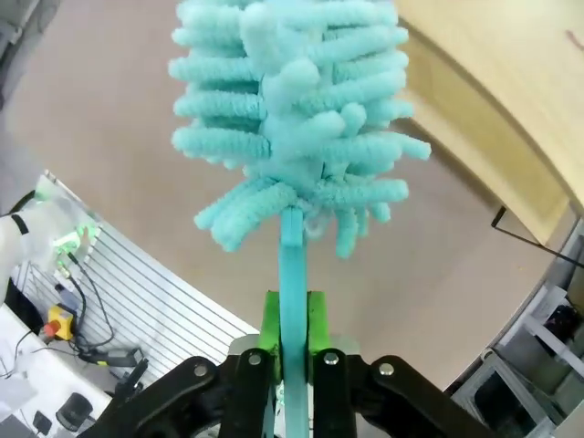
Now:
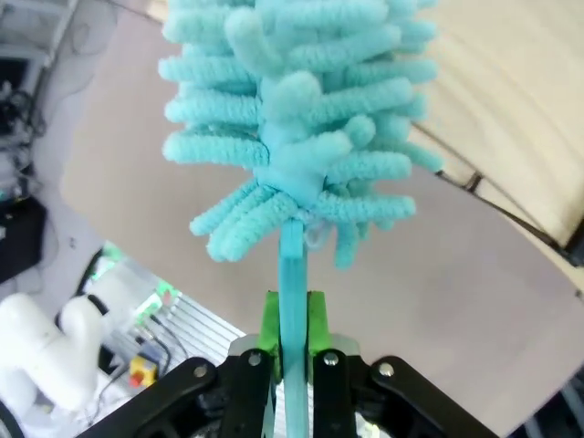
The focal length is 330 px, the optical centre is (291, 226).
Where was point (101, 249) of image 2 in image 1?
[33, 191]
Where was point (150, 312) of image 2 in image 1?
[68, 250]
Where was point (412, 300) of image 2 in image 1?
hidden
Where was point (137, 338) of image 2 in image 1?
[56, 285]
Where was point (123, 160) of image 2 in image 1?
[63, 86]
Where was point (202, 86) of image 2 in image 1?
moved
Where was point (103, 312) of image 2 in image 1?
[23, 232]
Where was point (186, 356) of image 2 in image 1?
[101, 304]
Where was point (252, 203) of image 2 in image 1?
moved
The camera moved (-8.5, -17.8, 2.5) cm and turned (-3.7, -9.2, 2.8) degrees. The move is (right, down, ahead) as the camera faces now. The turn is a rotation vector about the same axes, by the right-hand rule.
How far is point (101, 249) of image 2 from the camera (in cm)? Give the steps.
In image 1: (33, 191)
Lens distortion: too large to triangulate
Estimated depth ≈ 78.4 cm
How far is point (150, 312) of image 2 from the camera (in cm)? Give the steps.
In image 1: (68, 250)
Lens distortion: too large to triangulate
Estimated depth ≈ 75.7 cm
